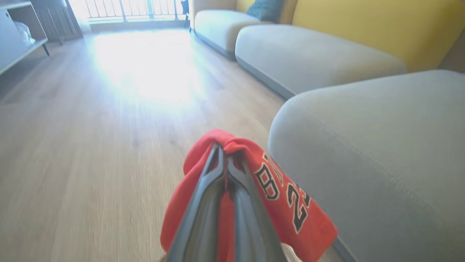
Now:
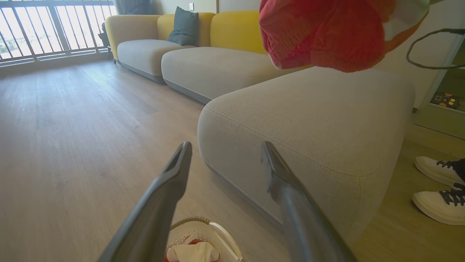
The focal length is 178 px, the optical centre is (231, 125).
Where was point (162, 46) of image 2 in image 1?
[240, 19]
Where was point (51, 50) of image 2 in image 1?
[138, 12]
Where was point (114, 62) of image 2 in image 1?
[189, 30]
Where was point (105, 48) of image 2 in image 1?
[184, 16]
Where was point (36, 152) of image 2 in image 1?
[120, 107]
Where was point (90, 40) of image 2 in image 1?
[172, 6]
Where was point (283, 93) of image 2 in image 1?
[397, 106]
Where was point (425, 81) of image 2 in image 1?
out of view
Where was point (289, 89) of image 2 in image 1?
[404, 100]
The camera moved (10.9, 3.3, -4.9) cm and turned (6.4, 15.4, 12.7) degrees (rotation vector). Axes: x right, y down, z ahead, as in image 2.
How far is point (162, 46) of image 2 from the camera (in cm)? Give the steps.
Same point in image 1: (240, 19)
Lens distortion: small
Corrected for the turn = (240, 19) rotated by (-6.4, -15.4, -12.7) degrees = (171, 47)
Shift in x = 171 − 162 = 9 px, too small to triangulate
Depth by eye ≈ 166.2 cm
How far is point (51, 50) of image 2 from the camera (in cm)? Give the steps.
Same point in image 1: (138, 12)
Lens distortion: too large to triangulate
Depth by eye ≈ 239.3 cm
